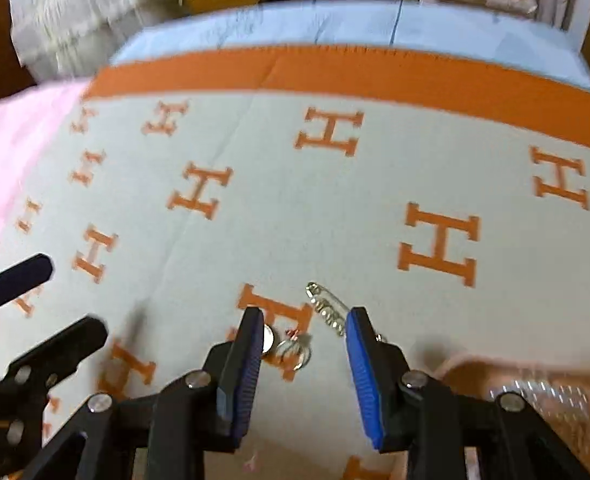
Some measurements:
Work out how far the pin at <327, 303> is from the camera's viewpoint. 7.1in
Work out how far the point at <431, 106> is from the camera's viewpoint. 8.8in
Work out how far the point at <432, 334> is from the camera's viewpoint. 6.3in
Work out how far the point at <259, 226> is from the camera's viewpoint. 8.5in
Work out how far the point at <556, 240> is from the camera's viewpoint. 6.2in
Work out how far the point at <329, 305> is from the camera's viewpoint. 7.1in
